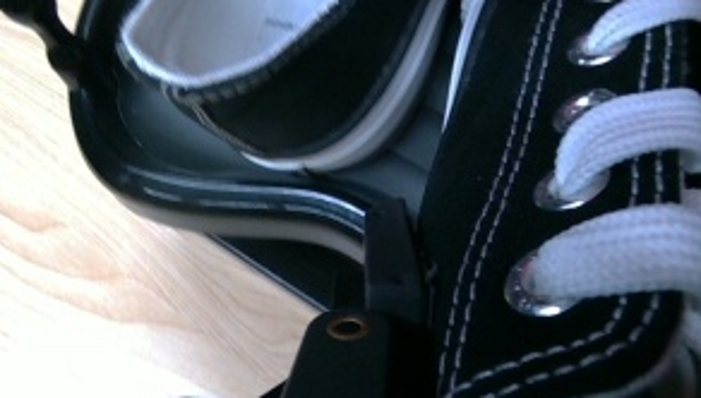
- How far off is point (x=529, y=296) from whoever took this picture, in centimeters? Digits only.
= 6.8
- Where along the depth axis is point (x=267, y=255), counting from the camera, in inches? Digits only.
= 10.8
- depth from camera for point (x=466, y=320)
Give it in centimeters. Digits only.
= 7.1
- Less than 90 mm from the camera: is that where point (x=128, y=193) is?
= no
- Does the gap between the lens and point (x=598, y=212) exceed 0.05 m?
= yes
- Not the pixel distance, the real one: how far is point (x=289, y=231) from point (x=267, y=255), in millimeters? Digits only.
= 102
